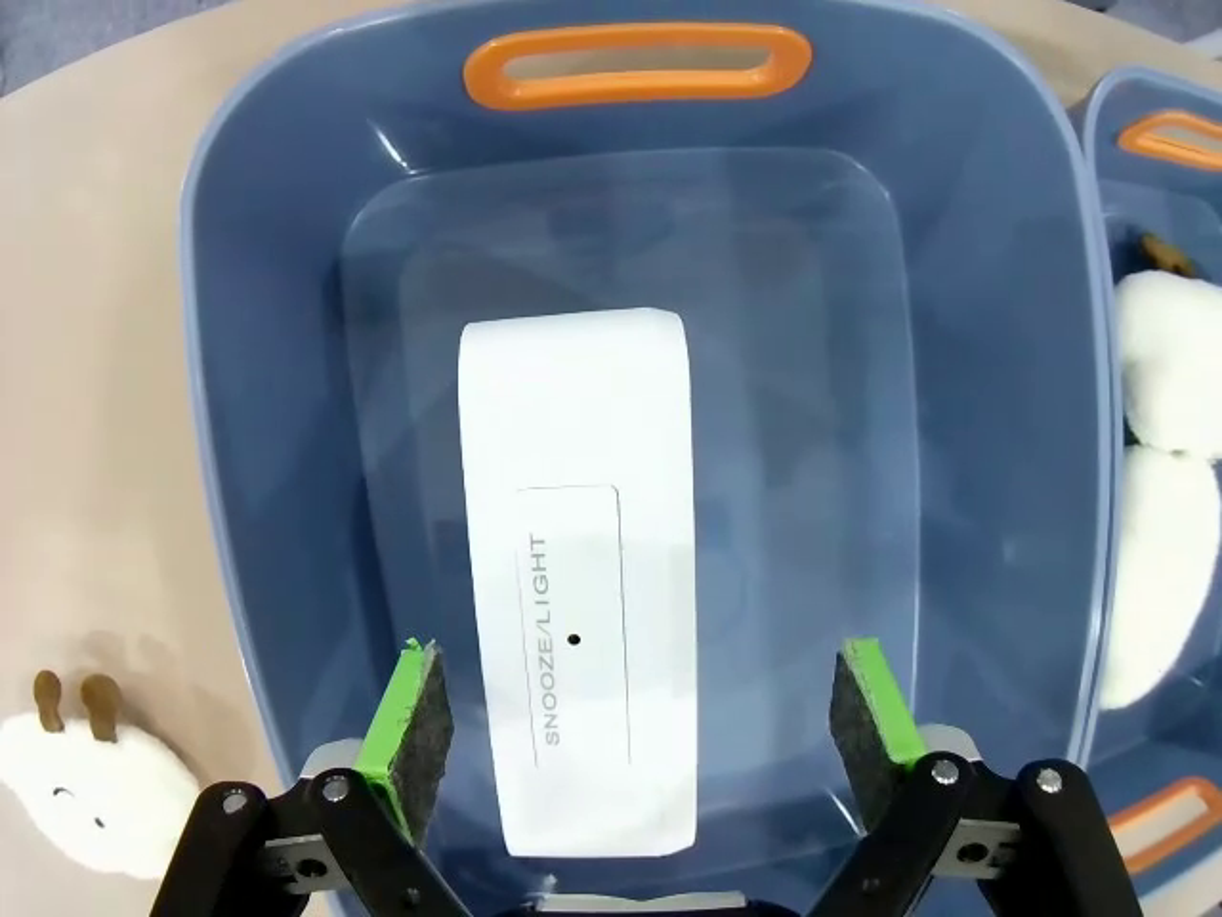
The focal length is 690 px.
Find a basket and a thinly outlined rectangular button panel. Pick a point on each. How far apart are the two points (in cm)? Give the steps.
Basket: pixel (249, 381), depth ≈ 13.7 cm
Thinly outlined rectangular button panel: pixel (575, 623), depth ≈ 14.1 cm
Offset in the image plane ≈ 8.9 cm
Depth offset = 14.1 - 13.7 = 0.4 cm
Straight-line distance = sqrt(offset in the image plane^2 + depth offset^2) = sqrt(8.9^2 + 0.4^2) = 8.9 cm
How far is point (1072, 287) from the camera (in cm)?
13.7
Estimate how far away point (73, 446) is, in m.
0.207
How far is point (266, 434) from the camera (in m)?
0.144
